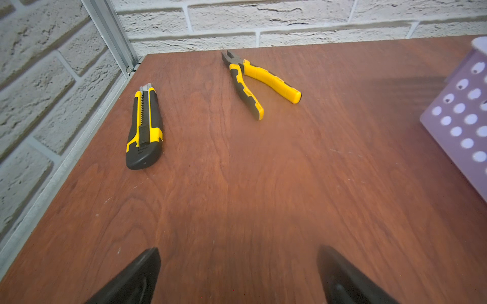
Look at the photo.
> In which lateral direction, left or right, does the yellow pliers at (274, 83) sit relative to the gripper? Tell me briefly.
Should be right.
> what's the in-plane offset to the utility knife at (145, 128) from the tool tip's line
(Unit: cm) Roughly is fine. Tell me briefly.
Slide 12cm to the left and 2cm up.
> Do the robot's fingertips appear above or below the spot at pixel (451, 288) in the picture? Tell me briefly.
In the picture, the robot's fingertips are above the spot at pixel (451, 288).
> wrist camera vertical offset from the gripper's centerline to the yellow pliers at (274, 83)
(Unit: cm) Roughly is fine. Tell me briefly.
Jog 6cm up.
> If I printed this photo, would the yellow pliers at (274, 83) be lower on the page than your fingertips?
No.
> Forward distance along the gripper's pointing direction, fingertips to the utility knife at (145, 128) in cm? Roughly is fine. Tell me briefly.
About 14cm along the axis.
